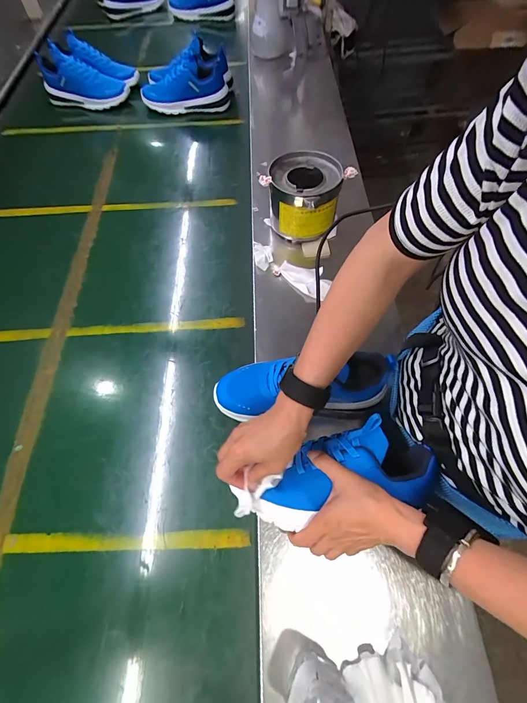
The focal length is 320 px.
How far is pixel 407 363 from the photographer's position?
17.11 inches

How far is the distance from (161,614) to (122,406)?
302mm

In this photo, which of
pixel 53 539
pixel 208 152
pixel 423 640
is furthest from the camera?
pixel 208 152

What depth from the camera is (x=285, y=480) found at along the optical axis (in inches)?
15.24

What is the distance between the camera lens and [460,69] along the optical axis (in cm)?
147.6

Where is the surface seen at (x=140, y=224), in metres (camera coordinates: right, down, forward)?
(-0.290, -0.299, 0.762)

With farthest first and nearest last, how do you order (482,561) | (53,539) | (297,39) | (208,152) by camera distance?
(297,39) → (208,152) → (53,539) → (482,561)

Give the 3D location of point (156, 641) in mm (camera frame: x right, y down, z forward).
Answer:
(-137, 372, 416)

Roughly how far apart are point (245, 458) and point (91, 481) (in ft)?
0.959

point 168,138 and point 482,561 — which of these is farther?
point 168,138

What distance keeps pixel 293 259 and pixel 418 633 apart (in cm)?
63.1

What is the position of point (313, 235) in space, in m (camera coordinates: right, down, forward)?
(0.102, -0.235, 0.659)

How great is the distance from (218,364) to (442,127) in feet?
5.843

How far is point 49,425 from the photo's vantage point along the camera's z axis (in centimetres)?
53.6

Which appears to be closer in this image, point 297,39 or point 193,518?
point 193,518

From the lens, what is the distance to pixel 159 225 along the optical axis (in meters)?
0.758

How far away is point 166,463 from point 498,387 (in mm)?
446

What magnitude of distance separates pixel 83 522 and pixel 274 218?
0.642m

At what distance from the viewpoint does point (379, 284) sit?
12.16 inches

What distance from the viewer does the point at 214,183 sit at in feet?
2.668

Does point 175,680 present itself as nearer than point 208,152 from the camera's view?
Yes

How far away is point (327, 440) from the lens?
408 millimetres

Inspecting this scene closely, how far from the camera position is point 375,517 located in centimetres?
32.7
